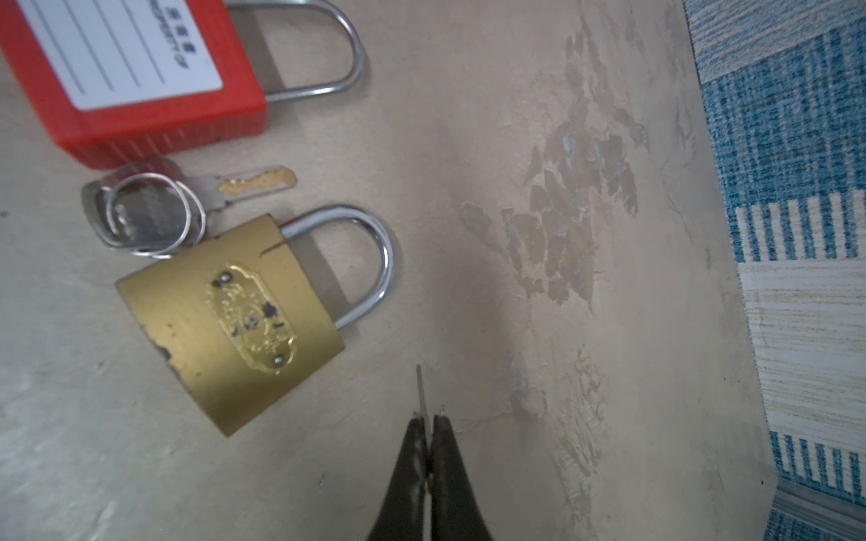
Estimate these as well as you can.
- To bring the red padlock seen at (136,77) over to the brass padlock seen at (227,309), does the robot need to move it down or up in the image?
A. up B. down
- B
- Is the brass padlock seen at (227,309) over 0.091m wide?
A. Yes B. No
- B
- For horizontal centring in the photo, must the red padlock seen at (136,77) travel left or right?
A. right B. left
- A
